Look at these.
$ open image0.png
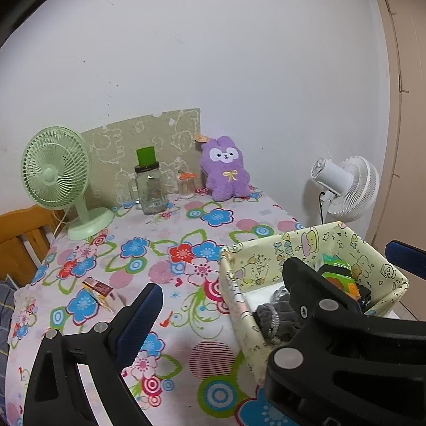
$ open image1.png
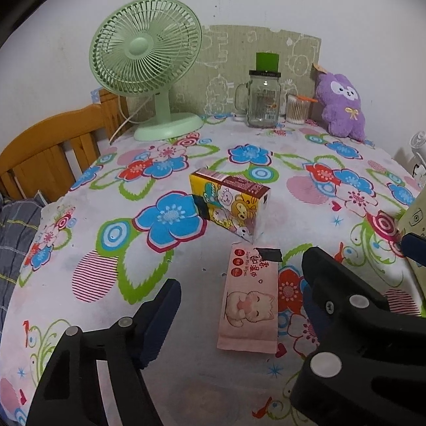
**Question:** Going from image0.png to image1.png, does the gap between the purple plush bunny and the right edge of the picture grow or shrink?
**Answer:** Shrink.

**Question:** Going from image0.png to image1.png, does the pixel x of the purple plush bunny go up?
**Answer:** Yes.

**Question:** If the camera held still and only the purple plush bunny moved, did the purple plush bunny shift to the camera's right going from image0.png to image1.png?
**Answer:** Yes.

